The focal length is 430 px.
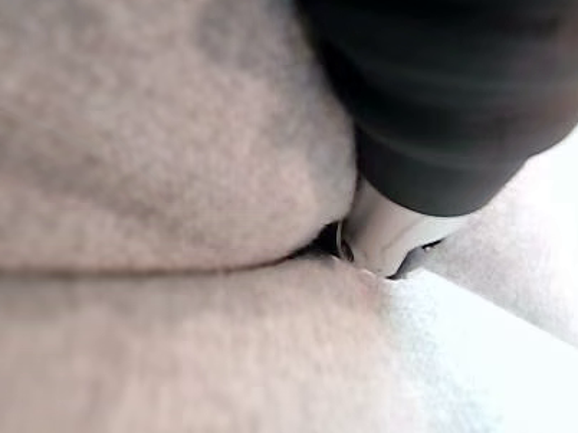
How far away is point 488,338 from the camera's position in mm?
109

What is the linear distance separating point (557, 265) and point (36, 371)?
12.2 centimetres

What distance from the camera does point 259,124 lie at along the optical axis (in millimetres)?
67

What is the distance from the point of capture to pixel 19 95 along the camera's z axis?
0.049 metres

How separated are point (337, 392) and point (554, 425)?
0.055 meters

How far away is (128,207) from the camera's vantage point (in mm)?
62

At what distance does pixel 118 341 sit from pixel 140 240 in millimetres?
14

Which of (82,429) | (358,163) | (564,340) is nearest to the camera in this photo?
(82,429)

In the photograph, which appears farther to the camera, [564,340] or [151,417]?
[564,340]

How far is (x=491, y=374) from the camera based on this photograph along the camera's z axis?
10.2 centimetres

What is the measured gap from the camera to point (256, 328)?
0.077m

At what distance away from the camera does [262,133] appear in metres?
0.068

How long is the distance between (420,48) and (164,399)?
0.193 ft

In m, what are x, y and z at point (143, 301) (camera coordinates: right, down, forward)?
(-0.022, 0.013, 0.066)

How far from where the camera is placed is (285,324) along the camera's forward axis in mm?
80

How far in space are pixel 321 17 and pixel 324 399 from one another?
2.50 inches

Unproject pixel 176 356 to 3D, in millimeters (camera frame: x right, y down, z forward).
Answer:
(-17, 21, 66)

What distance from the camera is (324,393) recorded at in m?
0.079

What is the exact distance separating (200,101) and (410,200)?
0.039 m

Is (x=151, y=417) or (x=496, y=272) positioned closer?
(x=151, y=417)

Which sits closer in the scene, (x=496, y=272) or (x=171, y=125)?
(x=171, y=125)

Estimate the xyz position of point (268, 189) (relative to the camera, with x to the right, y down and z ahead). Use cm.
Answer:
(-0.4, -0.5, 7.3)

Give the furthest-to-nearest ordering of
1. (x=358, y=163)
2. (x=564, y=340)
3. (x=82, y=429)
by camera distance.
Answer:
(x=564, y=340) > (x=358, y=163) > (x=82, y=429)
